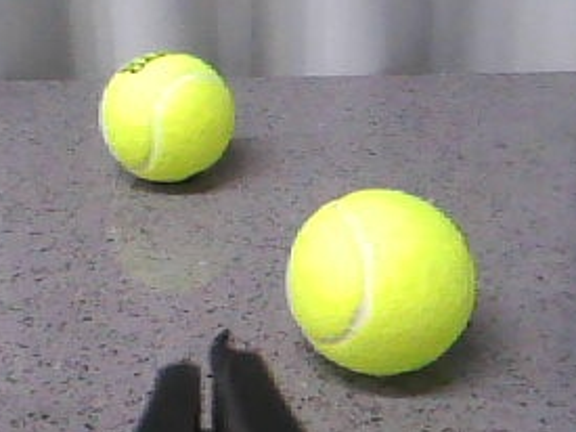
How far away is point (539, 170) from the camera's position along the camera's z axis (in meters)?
0.552

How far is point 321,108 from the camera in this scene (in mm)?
634

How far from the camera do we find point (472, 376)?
0.391 m

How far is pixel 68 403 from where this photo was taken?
374mm

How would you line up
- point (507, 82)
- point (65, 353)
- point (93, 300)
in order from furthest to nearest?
point (507, 82)
point (93, 300)
point (65, 353)

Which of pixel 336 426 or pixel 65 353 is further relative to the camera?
pixel 65 353

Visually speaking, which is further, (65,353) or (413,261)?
(65,353)

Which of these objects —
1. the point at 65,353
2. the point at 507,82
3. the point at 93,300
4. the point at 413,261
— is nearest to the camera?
the point at 413,261

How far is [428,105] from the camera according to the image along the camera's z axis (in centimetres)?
63.7

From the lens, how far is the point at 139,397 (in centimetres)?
37.7

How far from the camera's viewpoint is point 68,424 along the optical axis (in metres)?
0.363

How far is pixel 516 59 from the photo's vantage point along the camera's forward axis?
69.5 centimetres

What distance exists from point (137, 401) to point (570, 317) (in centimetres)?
17.7

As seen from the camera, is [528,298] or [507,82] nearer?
[528,298]

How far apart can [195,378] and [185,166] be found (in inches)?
16.13

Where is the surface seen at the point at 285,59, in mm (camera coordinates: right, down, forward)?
(-1, -106, 695)

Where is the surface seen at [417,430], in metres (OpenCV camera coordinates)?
(0.044, 0.073, 0.363)

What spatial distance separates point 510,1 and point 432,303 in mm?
372

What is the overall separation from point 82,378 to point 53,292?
0.065 meters

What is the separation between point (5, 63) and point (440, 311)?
16.34 inches

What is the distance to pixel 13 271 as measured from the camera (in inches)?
17.96

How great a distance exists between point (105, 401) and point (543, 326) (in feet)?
0.571

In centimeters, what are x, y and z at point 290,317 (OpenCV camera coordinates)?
(0.1, 4.1, 42.4)
